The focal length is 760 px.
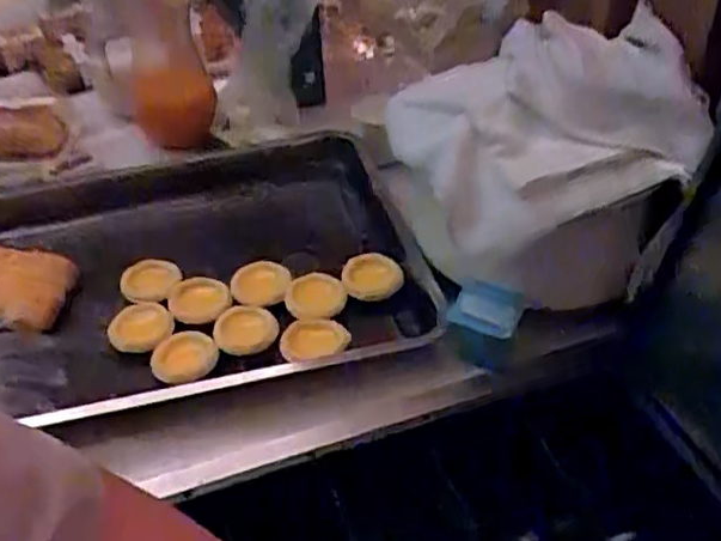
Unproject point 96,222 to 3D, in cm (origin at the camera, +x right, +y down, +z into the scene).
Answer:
(-37.4, -6.8, 106.0)

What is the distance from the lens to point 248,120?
3.827 feet

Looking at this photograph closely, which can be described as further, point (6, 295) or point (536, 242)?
point (6, 295)

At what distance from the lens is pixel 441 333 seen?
2.552ft

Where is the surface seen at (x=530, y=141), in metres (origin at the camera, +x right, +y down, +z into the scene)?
(0.172, -0.130, 0.782)

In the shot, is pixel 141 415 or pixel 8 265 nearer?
pixel 141 415

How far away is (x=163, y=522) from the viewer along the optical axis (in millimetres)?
371

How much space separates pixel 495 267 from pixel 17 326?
533mm

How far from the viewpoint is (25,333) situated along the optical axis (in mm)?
834

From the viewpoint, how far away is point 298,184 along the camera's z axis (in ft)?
3.42

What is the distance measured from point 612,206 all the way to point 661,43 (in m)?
0.17

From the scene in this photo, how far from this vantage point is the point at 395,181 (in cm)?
101.6

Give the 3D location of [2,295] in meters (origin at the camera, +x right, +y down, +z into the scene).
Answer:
(-0.409, 0.028, 0.853)

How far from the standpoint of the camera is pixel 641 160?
0.73 metres

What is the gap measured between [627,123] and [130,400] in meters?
0.58

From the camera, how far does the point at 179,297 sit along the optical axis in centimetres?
85.2

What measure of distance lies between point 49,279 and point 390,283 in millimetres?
393

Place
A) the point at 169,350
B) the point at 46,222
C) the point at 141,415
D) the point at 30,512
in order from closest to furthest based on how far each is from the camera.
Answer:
the point at 30,512, the point at 141,415, the point at 169,350, the point at 46,222

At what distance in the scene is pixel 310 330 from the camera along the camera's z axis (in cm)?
80.7

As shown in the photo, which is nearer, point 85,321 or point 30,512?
point 30,512

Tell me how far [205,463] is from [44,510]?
0.36m

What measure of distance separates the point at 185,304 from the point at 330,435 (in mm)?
248

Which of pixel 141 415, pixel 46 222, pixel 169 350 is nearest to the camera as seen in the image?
pixel 141 415
